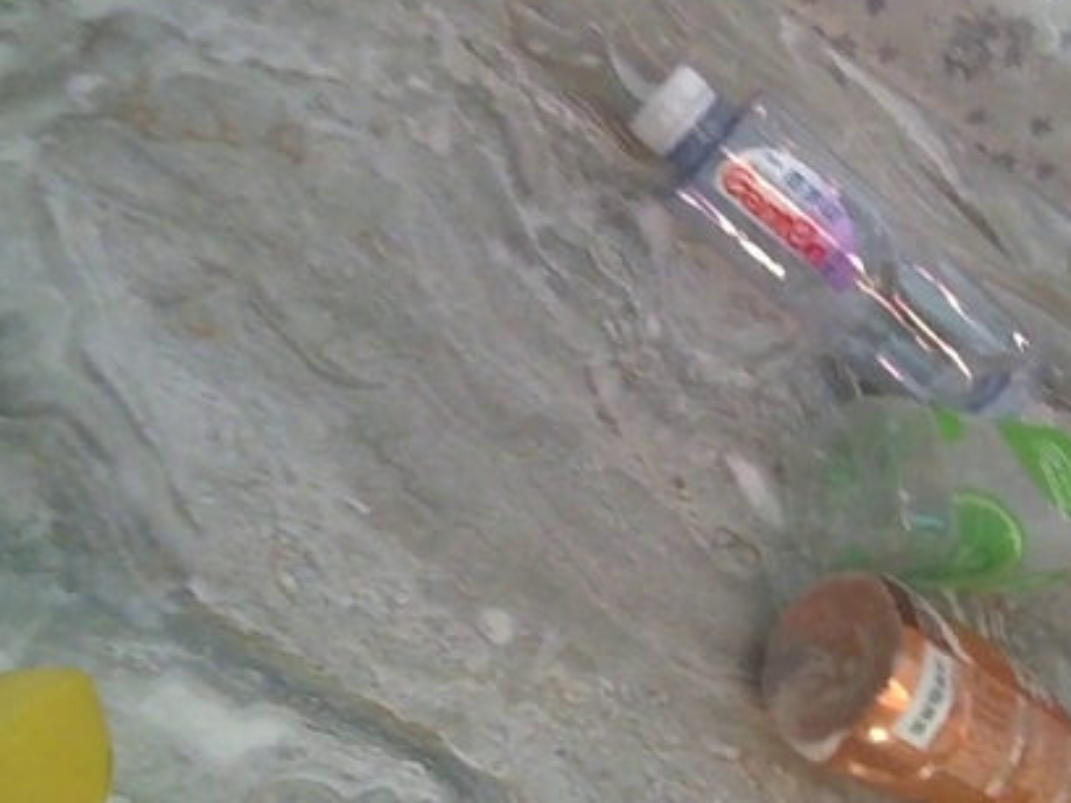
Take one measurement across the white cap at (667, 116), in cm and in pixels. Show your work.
True span ≈ 3.2 cm
Endpoints: (643, 144), (702, 78)
Span in the image = √((702 − 643)² + (144 − 78)²) = 89 px
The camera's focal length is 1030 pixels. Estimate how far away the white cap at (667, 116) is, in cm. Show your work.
Distance from the camera = focal length × true span ÷ span in the image = 1030 × 3.2 ÷ 89 = 37.0 cm
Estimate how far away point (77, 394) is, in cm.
26.9
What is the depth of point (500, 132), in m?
0.380
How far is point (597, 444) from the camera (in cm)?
34.3
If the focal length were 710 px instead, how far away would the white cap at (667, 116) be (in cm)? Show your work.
Distance from the camera = focal length × true span ÷ span in the image = 710 × 3.2 ÷ 89 = 25.5 cm
